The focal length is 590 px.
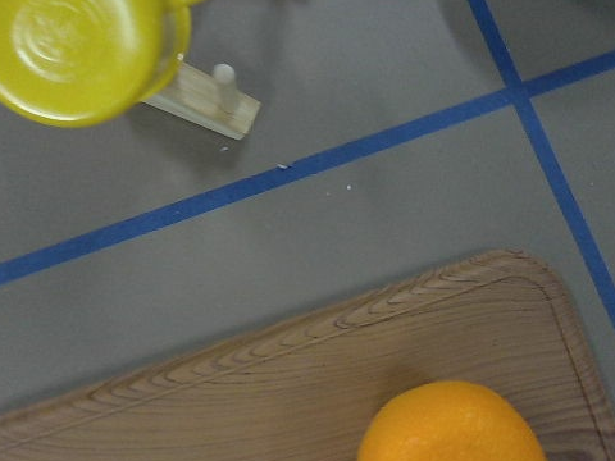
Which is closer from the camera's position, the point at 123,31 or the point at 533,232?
the point at 123,31

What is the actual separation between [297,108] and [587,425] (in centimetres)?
21.7

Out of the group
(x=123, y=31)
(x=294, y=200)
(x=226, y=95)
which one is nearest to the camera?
(x=123, y=31)

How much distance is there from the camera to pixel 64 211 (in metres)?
0.30

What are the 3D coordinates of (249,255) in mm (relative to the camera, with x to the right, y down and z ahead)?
(-30, 13, 302)

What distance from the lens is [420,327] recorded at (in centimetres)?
29.2

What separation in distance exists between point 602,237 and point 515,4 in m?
0.14

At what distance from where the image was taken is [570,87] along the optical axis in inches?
13.00

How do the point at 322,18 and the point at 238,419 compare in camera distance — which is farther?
the point at 322,18

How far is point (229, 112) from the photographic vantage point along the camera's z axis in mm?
291

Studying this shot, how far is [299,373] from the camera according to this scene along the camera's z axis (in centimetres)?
28.3

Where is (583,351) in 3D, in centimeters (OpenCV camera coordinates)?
(13.8, 6.1, 29.8)

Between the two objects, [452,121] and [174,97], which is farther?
[452,121]

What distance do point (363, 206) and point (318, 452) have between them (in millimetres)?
122

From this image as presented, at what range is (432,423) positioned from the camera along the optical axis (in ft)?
0.78

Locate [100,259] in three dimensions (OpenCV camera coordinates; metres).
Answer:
(-0.102, 0.014, 0.296)

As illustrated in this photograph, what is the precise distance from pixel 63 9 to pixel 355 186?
163 millimetres

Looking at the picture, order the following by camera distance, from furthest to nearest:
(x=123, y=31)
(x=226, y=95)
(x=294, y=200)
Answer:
(x=294, y=200), (x=226, y=95), (x=123, y=31)

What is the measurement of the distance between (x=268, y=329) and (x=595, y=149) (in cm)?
20.4

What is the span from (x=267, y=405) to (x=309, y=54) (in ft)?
0.60

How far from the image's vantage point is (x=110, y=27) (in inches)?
8.10

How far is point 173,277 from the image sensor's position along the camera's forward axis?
0.976ft

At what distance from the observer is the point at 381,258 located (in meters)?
0.31
